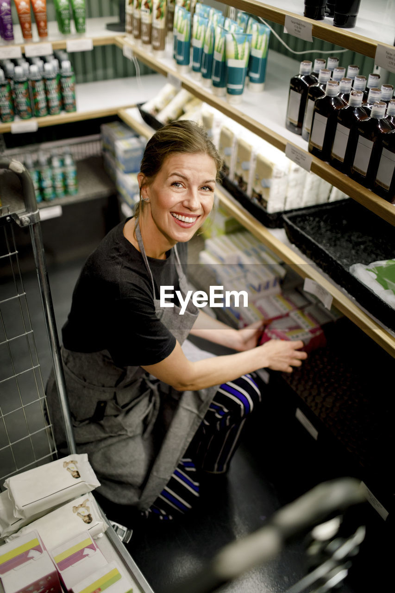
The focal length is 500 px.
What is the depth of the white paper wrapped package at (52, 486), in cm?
154.0
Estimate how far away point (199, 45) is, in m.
2.490
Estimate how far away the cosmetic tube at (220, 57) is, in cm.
229.9
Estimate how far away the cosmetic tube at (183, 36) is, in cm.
260.4
